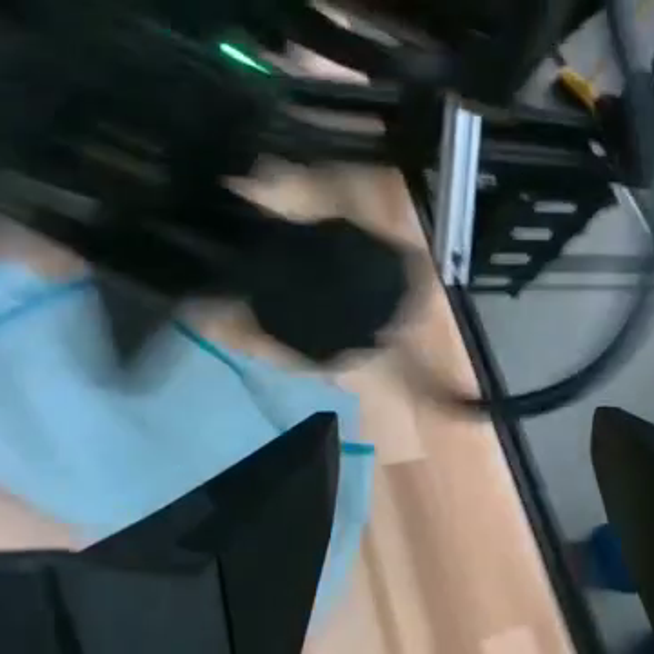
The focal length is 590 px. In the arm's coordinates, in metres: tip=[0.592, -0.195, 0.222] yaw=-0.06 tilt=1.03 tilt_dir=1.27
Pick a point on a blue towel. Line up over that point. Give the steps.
Blue towel: pixel (95, 445)
Going straight down, the gripper lands at: (263, 628)
Offset right in the picture ≈ -0.092 m
Offset up in the picture ≈ 0.073 m
Picture right, in the arm's axes = (cos(yaw), sin(yaw)) = (cos(-0.06), sin(-0.06)) = (0.998, -0.060)
Picture up, in the arm's axes = (-sin(yaw), cos(yaw)) = (0.060, 0.998)
Move = offset right × picture right + offset up × picture up = -0.092 × (0.998, -0.060) + 0.073 × (0.060, 0.998) = (-0.087, 0.078) m
New position = tip + move = (0.592, -0.195) + (-0.087, 0.078) = (0.505, -0.117) m
Distance to move = √((-0.087)² + 0.078²) = 0.117 m
Lined up to begin with (within 0.02 m)? 0.117 ≥ 0.02, so no
